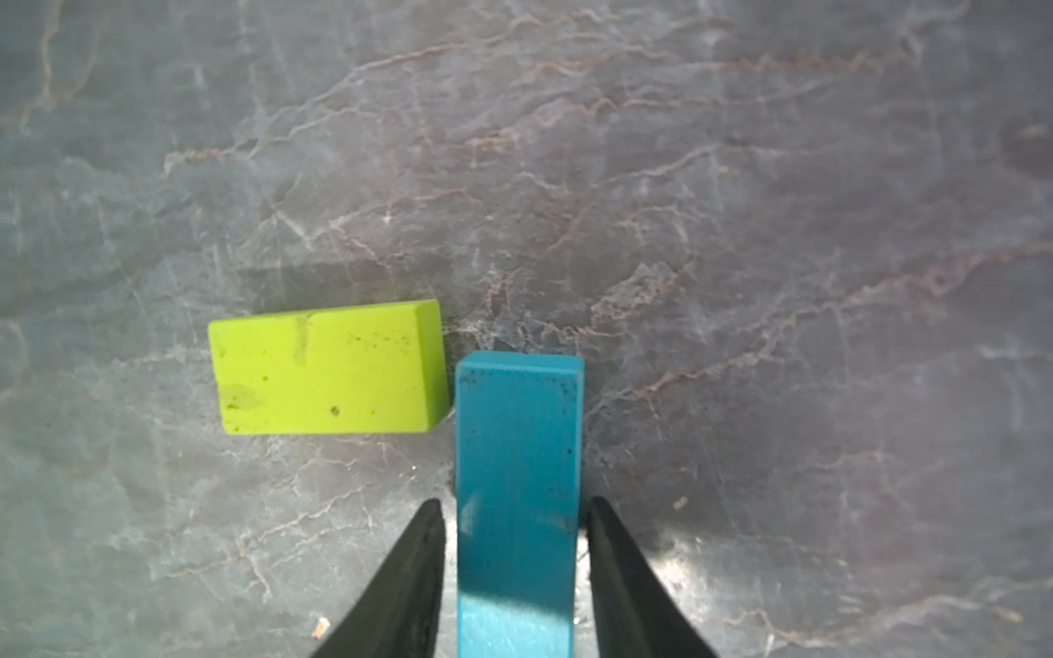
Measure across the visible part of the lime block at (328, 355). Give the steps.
Actual span: about 2.9 cm
Opposite edges: (324, 309), (335, 433)
Span in pixels = sqrt((335 - 324)^2 + (433 - 309)^2) = 124 px
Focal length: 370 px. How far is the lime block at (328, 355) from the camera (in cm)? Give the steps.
Depth = focal length * actual span / span in pixels = 370 * 2.9 / 124 = 8.7 cm
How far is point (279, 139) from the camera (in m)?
0.105
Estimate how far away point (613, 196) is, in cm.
9.0
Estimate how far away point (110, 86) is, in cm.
11.4
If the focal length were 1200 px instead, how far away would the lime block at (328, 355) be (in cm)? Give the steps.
Depth = focal length * actual span / span in pixels = 1200 * 2.9 / 124 = 28.1 cm
